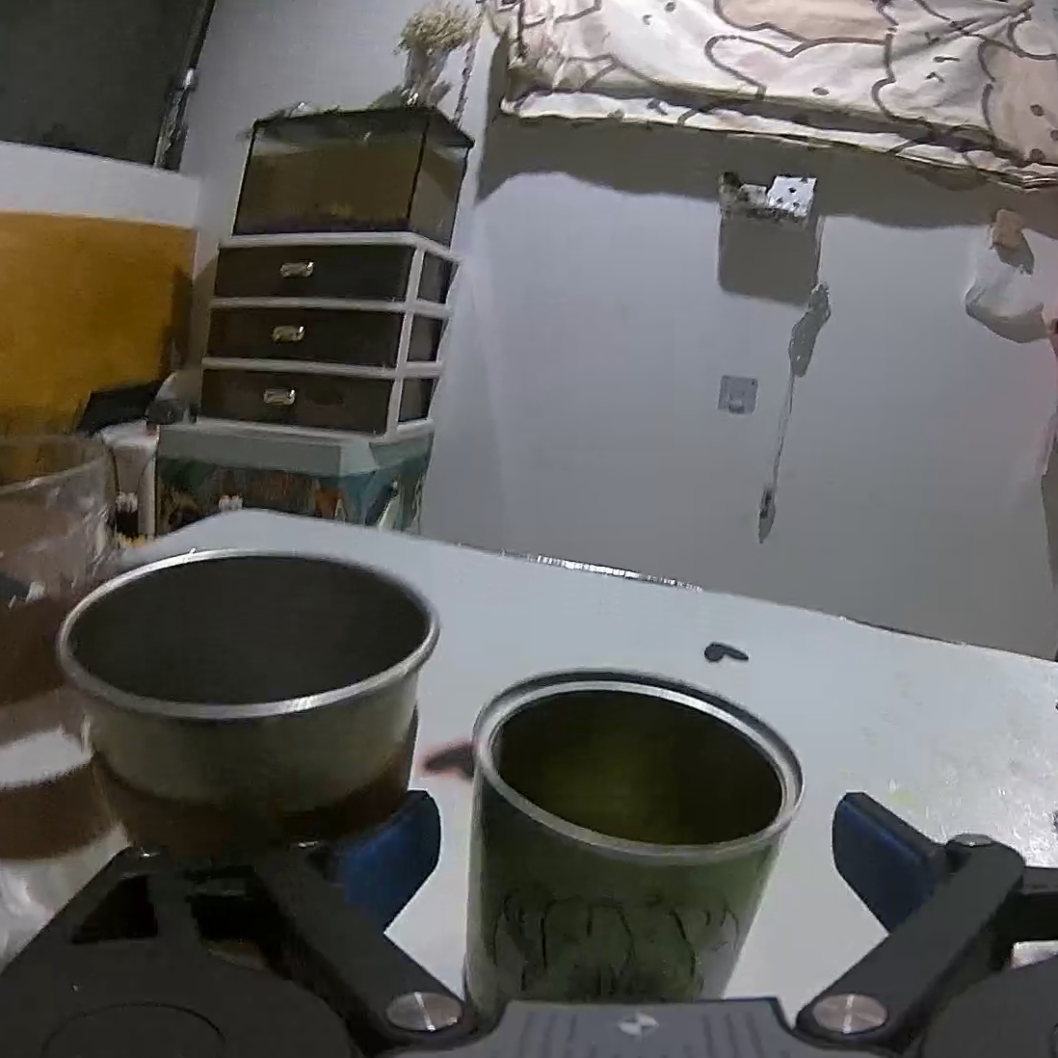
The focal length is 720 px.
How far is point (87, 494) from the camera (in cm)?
14.0
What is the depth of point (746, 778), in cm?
16.9
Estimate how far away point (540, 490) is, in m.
1.12
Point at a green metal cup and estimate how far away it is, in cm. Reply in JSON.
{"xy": [629, 848], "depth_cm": 12.8}
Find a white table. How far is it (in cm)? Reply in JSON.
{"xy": [928, 732], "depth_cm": 37.1}
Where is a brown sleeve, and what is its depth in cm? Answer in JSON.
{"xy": [252, 823], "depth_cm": 11.5}
